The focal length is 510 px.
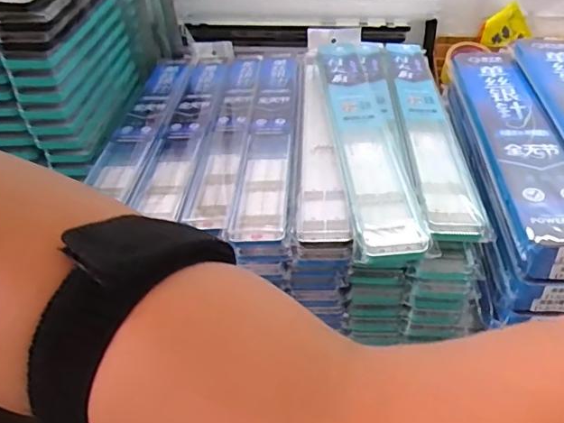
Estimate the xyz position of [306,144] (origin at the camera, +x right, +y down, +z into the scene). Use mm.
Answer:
(31, -82, 630)

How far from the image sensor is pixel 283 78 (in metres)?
0.768

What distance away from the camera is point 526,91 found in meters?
0.669

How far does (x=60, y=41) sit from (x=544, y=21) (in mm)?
853

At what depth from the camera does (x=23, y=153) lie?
72.9cm

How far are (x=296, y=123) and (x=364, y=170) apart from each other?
0.157 metres

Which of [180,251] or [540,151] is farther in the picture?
[540,151]

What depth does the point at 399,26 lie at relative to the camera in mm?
960

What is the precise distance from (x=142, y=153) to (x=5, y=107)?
208mm

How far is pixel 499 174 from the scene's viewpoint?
53.7 cm

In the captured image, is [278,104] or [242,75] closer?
[278,104]

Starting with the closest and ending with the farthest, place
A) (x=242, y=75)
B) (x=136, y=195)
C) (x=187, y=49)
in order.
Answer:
1. (x=136, y=195)
2. (x=242, y=75)
3. (x=187, y=49)

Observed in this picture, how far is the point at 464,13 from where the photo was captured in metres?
0.966

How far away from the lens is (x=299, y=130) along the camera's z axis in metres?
0.647

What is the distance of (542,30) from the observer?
965mm

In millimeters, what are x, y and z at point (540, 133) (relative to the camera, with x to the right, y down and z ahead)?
(310, -93, 586)

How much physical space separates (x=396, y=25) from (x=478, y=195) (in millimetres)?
549

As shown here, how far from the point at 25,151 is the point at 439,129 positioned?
55.5cm

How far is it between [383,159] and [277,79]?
11.08 inches

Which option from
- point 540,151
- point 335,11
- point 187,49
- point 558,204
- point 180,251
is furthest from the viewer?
point 335,11

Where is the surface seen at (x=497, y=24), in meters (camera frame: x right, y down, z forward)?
(0.415, -0.359, 0.948)

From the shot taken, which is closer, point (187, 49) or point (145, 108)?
point (145, 108)

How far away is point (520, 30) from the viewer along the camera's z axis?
0.947 m
